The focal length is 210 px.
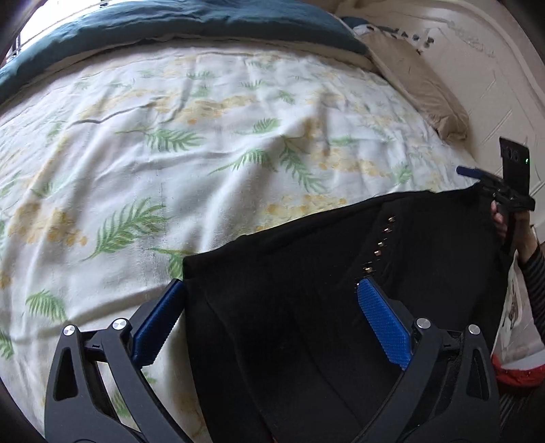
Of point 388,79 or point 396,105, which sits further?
point 388,79

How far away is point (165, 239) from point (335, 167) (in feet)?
0.556

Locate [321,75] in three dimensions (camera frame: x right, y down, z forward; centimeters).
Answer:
(10.1, -29.8, 34.4)

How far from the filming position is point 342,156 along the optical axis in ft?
0.711

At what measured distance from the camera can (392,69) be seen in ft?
1.531

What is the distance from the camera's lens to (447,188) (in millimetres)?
284

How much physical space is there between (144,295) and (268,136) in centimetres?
16.3

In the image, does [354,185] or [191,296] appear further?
[354,185]

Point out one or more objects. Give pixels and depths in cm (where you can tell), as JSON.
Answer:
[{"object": "floral sheet", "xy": [204, 136], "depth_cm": 17.2}, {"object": "white headboard", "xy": [477, 68]}]

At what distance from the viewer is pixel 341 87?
34.3cm

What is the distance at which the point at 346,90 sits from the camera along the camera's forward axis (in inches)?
13.48

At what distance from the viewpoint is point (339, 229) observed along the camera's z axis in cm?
15.2

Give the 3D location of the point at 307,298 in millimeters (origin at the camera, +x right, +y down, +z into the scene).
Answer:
(21, 47, 122)

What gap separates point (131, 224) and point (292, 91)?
0.893ft

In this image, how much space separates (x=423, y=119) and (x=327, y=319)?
2.091 feet

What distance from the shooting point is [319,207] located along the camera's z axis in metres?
0.170

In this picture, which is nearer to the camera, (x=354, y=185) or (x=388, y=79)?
(x=354, y=185)

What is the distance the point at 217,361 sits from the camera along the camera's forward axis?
9.2 cm
